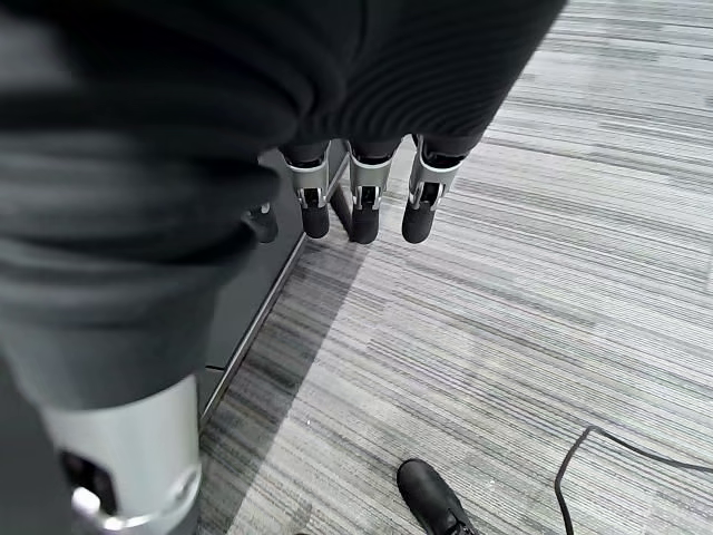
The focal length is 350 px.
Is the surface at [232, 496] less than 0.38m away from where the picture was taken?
no

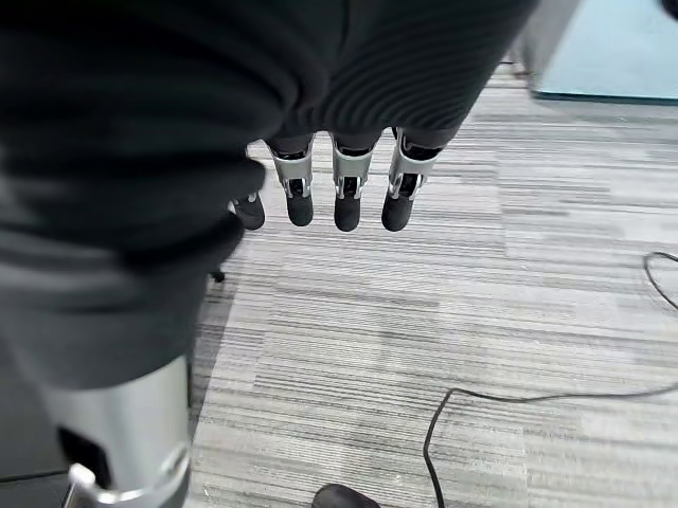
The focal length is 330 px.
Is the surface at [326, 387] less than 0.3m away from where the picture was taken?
no

